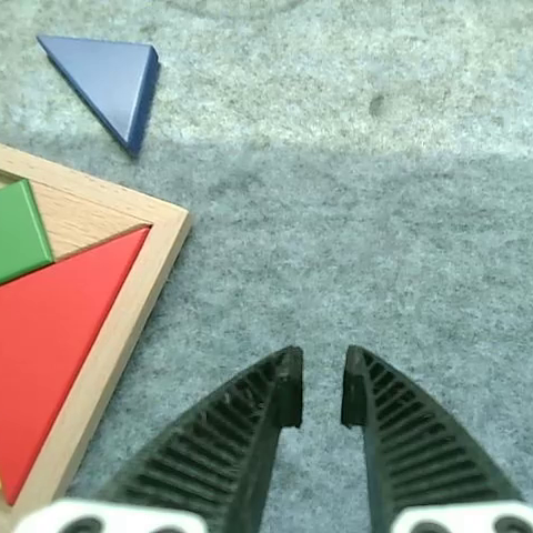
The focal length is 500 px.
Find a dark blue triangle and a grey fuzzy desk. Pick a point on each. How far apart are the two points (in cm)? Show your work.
Dark blue triangle: at (106, 73), depth ≈ 19.4 cm
Grey fuzzy desk: at (499, 223), depth ≈ 19.1 cm
Offset across the image ≈ 16.2 cm
Depth offset = 19.4 − 19.1 = 0.3 cm
Straight-line distance = √(offset across the image² + depth offset²) = √(16.2² + 0.3²) = 16.2 cm
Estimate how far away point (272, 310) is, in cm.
17.7
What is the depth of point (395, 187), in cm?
19.4
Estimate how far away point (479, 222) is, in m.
0.191
